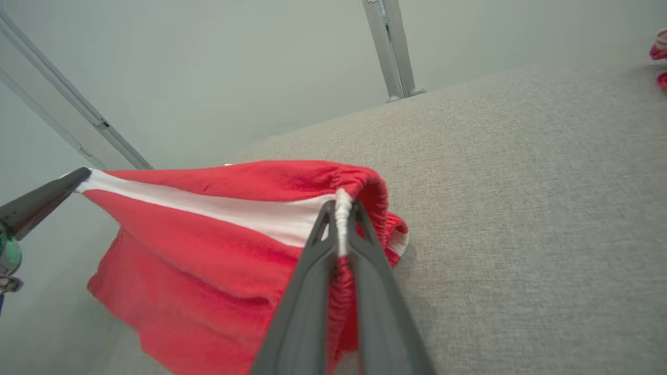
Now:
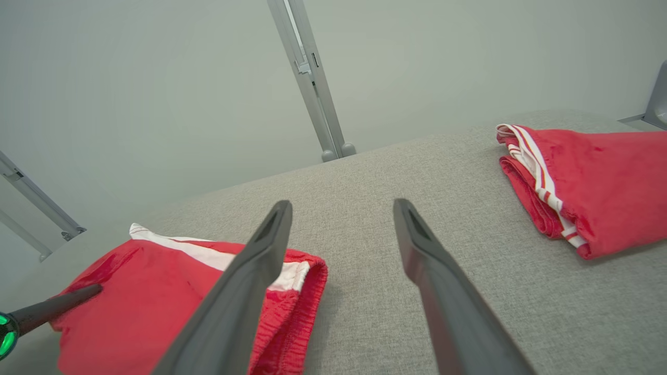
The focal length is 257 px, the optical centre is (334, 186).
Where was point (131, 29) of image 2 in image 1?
out of view
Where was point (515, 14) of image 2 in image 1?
out of view
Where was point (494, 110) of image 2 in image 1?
[609, 44]
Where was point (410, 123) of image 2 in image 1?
[497, 61]
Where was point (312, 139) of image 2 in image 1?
[378, 84]
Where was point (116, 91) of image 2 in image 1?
[182, 36]
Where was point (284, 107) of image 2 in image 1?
[349, 45]
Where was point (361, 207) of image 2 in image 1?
[461, 137]
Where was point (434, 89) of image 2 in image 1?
[534, 17]
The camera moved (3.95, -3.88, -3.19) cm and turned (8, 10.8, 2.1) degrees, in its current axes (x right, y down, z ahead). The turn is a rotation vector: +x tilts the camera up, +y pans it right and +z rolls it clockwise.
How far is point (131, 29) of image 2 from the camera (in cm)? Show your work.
Match in image 1: out of view, so can't triangulate
Depth by eye ≈ 56.7 cm
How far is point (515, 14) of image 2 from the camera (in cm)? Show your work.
Match in image 1: out of view, so can't triangulate
Depth by eye ≈ 58.0 cm
